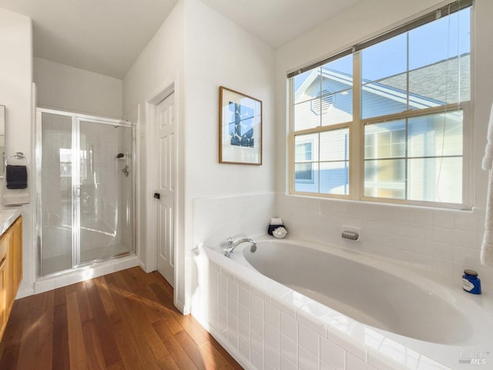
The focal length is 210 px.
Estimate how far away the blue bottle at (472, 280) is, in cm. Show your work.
Edge pixels: (471, 269), (471, 293)
Real size: about 13.8 cm
Size in the image = 293 - 269 = 24 px
Distance from the camera = focal length * real size / size in the image = 210 * 13.8 / 24 = 120.8 cm
